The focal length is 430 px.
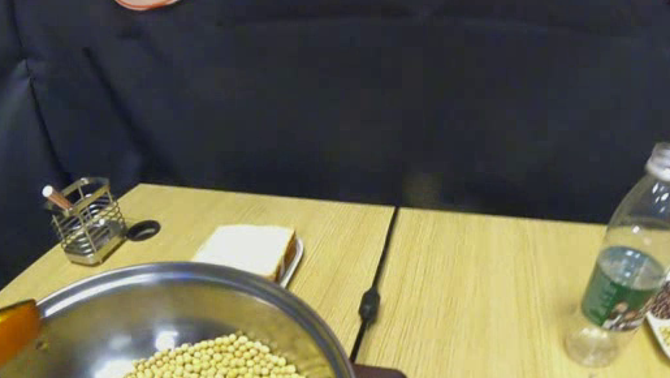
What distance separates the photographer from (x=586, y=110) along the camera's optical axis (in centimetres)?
44.8

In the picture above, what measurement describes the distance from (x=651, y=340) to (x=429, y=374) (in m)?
0.184

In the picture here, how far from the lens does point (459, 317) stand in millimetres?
320

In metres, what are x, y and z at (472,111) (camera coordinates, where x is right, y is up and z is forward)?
(0.164, 0.111, 0.495)

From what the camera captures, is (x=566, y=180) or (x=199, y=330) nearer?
(x=199, y=330)

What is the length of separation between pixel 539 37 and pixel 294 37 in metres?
0.282

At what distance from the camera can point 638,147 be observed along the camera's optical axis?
0.454 m

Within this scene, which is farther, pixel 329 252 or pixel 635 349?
pixel 329 252

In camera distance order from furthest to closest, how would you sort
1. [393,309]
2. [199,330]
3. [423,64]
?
1. [423,64]
2. [393,309]
3. [199,330]

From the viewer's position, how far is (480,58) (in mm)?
451

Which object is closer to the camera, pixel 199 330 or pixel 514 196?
pixel 199 330

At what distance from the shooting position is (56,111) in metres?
0.663

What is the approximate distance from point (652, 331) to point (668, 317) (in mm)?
19

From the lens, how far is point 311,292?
14.50 inches

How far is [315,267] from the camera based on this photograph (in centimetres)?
40.7

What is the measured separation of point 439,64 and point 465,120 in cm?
8.7

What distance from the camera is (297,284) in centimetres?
38.2

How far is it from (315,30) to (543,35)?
0.259 m

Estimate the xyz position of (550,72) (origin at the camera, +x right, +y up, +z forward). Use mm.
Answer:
(242, 160, 435)

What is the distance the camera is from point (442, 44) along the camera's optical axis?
45.4 centimetres

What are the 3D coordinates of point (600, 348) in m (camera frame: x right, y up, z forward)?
(0.181, -0.118, 0.232)

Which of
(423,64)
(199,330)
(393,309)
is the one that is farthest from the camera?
(423,64)

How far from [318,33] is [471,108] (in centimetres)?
20.9
